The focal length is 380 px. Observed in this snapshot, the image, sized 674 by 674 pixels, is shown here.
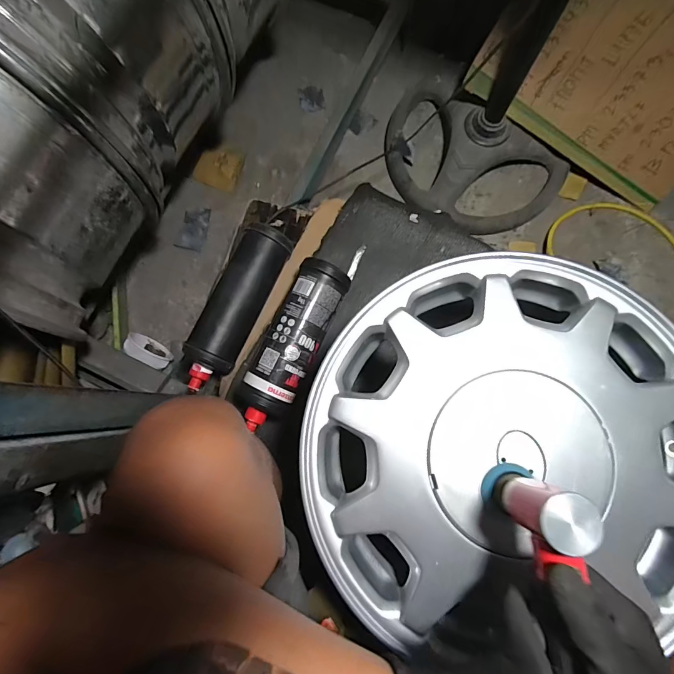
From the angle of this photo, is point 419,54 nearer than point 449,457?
No

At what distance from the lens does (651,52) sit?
0.690 m

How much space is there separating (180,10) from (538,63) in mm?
645

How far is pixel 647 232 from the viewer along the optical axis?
0.848 meters

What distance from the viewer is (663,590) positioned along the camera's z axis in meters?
0.371

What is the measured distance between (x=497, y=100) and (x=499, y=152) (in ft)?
0.349

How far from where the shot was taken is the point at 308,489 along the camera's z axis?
0.382m

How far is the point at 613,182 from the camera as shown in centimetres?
83.9

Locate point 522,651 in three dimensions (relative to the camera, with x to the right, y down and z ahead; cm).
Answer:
(12.6, 21.4, 25.5)

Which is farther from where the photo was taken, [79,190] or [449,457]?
[79,190]

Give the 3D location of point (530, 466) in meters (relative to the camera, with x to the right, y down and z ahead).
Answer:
(0.187, 0.125, 0.363)

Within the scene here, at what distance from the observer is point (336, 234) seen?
2.093 ft

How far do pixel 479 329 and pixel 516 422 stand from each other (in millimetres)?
99

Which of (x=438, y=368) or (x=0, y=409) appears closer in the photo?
(x=0, y=409)

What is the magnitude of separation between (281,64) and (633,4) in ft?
2.330

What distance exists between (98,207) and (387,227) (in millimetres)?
422

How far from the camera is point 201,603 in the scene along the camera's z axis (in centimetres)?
22.3

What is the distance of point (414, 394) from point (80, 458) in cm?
35.6

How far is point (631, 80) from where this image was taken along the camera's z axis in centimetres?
72.2

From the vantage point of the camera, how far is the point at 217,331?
1.844 feet

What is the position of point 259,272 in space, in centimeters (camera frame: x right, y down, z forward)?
(-11.9, -9.9, 57.8)

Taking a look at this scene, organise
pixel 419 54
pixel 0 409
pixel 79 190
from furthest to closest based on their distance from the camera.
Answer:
1. pixel 419 54
2. pixel 79 190
3. pixel 0 409

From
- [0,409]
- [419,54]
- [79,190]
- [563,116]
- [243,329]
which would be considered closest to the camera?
[0,409]
